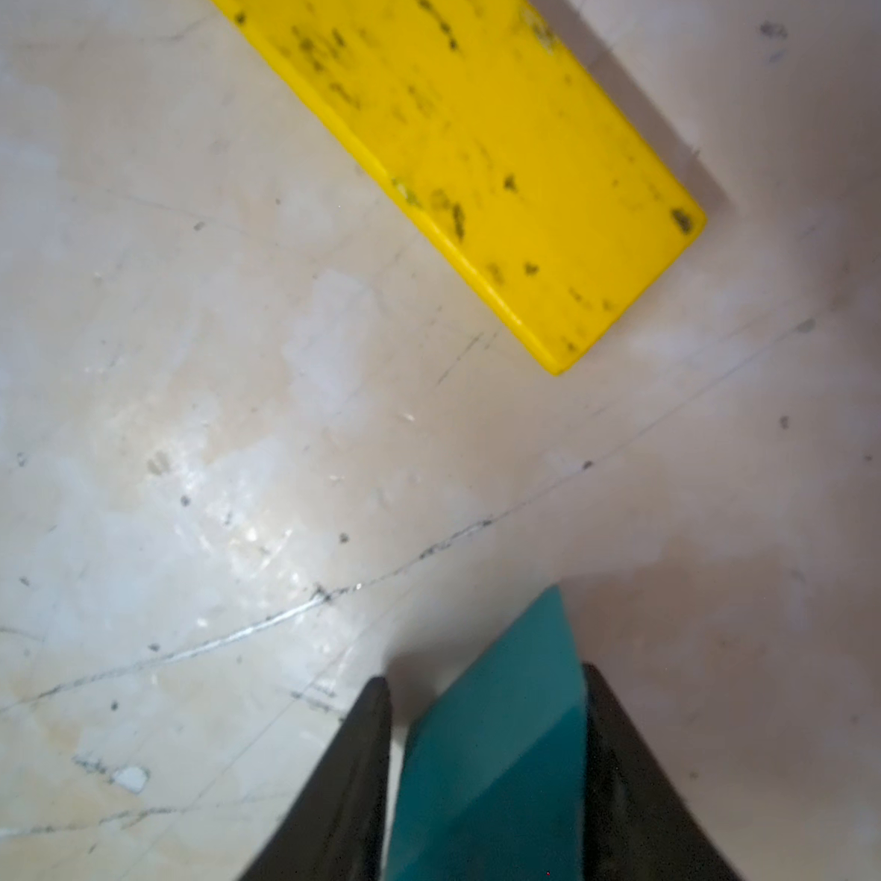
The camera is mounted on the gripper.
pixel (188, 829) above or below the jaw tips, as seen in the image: Below
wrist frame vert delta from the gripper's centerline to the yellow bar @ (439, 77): Up by 10 cm
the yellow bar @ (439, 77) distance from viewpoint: 7 cm
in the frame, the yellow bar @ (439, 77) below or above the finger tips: Above
